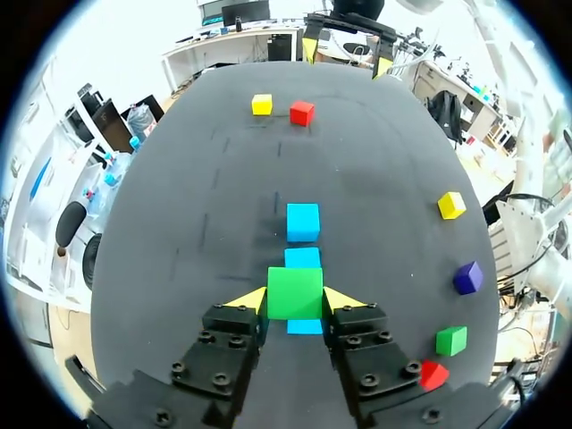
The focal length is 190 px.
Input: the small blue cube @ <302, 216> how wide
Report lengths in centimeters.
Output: Just about 3.0 cm.
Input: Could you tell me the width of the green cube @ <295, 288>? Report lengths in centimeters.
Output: My estimate is 3.0 cm.
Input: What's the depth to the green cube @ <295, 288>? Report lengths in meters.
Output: Depth: 0.099 m.
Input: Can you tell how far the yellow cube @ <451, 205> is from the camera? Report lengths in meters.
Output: The camera is 0.194 m from the yellow cube @ <451, 205>.
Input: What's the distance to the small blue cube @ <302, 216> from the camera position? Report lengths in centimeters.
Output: It's about 17.9 cm away.
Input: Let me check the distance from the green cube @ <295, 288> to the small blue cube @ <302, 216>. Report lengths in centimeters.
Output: Roughly 9.0 cm in a straight line.
